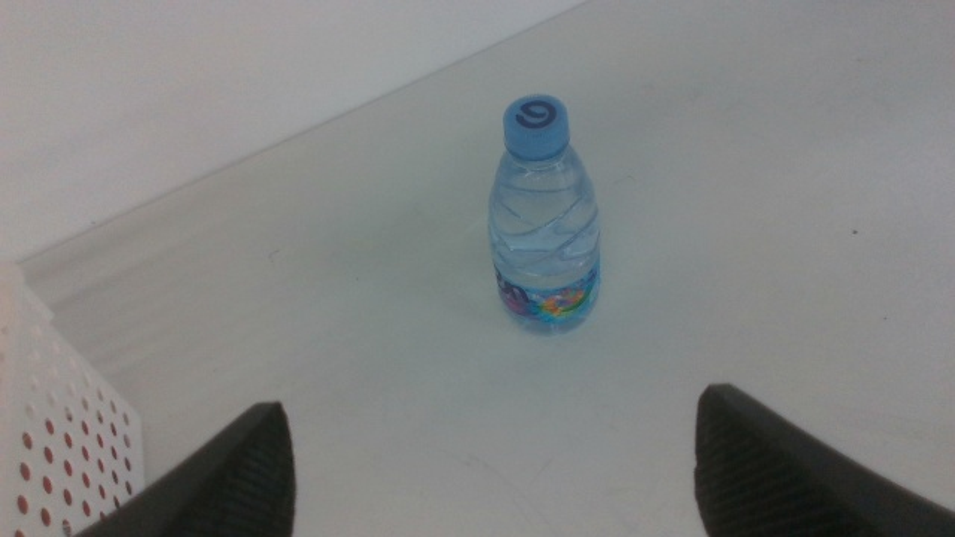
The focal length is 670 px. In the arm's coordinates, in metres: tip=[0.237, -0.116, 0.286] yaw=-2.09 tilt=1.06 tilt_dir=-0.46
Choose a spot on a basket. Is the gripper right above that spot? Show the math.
Basket: pixel (61, 433)
Where the gripper would land: below the picture
Error right in the picture ~ -0.237 m
Error up in the picture ~ 0.106 m
Picture right, in the arm's axes = (cos(yaw), sin(yaw)) = (cos(-2.09), sin(-2.09)) = (-0.496, -0.868)
Picture up, in the arm's axes = (-sin(yaw), cos(yaw)) = (0.868, -0.496)
Move = error right * picture right + error up * picture up = -0.237 * (-0.496, -0.868) + 0.106 * (0.868, -0.496) = (0.210, 0.153) m
Goal = tip + move = (0.237, -0.116) + (0.210, 0.153) = (0.447, 0.037) m
Distance to move = sqrt(0.210**2 + 0.153**2) = 0.260 m
Lined up (within 0.02 m)? 0.260 >= 0.02, so no
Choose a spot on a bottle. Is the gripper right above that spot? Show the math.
Bottle: pixel (545, 224)
Where the gripper would land: below the picture
Error right in the picture ~ 0.016 m
Error up in the picture ~ 0.204 m
Picture right, in the arm's axes = (cos(yaw), sin(yaw)) = (cos(-2.09), sin(-2.09)) = (-0.496, -0.868)
Picture up, in the arm's axes = (-sin(yaw), cos(yaw)) = (0.868, -0.496)
Move = error right * picture right + error up * picture up = 0.016 * (-0.496, -0.868) + 0.204 * (0.868, -0.496) = (0.169, -0.115) m
Goal = tip + move = (0.237, -0.116) + (0.169, -0.115) = (0.406, -0.231) m
Distance to move = sqrt(0.169**2 + (-0.115)**2) = 0.204 m
Lined up (within 0.02 m)? 0.204 >= 0.02, so no
